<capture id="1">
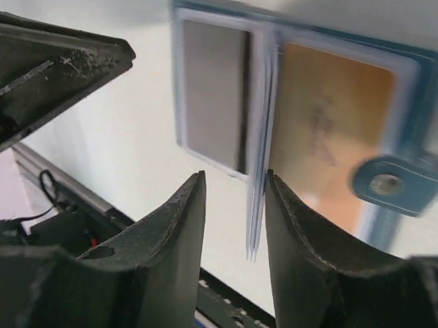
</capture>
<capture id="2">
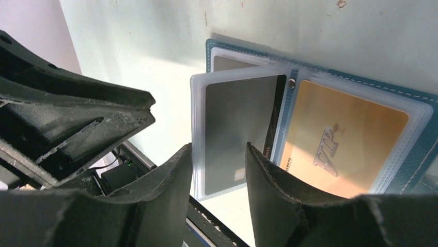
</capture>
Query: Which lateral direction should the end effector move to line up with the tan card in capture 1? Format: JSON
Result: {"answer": "right"}
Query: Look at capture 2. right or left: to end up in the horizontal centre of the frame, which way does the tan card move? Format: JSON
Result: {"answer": "left"}
